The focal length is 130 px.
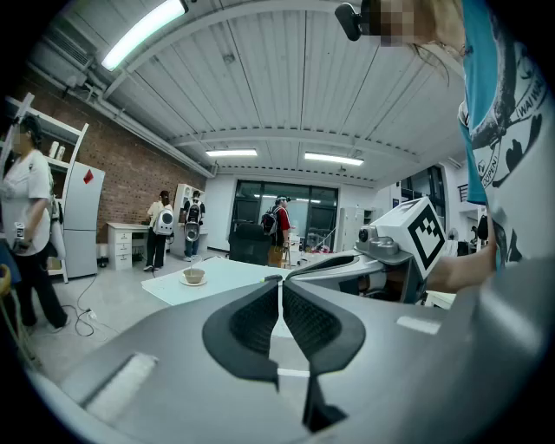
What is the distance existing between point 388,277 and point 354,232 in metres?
3.765

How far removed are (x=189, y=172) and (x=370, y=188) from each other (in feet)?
18.995

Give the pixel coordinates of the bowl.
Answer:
(192,276)

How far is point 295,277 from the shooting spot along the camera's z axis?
5.54 inches

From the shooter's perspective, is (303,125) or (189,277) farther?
(303,125)

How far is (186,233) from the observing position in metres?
2.691

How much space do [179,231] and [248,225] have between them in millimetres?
2580

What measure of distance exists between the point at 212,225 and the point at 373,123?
490.0 cm

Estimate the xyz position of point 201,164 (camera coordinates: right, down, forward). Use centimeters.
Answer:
(-264.5, -183.3, 388.9)

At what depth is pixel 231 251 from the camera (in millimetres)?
1449

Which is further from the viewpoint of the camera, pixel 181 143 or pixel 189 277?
pixel 181 143

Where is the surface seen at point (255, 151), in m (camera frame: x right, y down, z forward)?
(-0.480, -1.338, 2.430)

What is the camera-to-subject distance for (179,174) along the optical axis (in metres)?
3.020

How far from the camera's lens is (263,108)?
1703 millimetres

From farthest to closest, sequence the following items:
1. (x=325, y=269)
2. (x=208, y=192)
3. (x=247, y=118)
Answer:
(x=208, y=192) → (x=247, y=118) → (x=325, y=269)

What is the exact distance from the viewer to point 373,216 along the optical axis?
328.1cm

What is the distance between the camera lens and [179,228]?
9.431 ft

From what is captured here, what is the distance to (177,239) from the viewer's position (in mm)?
2859
